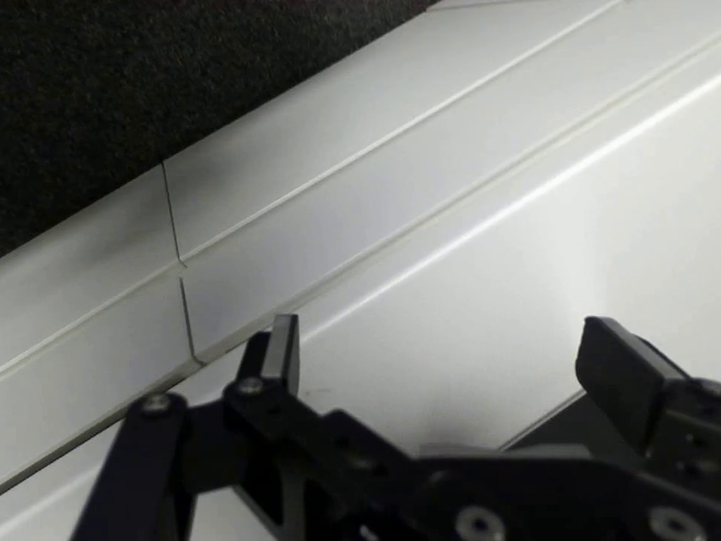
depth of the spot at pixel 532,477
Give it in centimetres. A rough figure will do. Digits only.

10

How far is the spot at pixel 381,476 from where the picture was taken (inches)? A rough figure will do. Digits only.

3

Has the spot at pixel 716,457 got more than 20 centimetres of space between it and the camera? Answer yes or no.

No.

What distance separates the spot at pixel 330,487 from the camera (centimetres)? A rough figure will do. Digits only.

9

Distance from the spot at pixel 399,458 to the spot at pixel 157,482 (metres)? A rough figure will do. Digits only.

0.04

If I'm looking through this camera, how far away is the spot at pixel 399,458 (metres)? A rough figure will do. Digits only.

0.09

